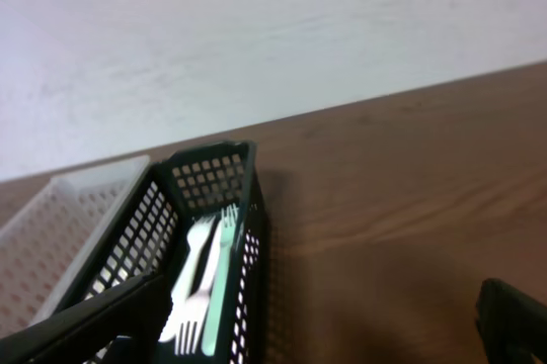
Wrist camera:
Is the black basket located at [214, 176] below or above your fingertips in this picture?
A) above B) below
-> A
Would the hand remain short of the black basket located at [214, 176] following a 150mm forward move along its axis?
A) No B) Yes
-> B
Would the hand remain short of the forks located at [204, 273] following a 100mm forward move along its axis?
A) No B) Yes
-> B
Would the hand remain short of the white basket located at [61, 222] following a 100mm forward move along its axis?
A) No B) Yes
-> B
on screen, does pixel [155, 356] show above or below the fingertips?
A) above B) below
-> B
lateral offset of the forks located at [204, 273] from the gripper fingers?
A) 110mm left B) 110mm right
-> A
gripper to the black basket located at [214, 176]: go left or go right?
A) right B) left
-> B
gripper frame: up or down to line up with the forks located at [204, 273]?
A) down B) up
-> A
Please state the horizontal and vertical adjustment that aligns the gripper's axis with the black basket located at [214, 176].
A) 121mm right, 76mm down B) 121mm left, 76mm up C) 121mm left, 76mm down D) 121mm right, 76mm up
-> C
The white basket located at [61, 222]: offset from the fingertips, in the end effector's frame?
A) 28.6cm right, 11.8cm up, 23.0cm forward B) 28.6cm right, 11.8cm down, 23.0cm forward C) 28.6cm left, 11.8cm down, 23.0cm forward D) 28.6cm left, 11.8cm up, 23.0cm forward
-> C
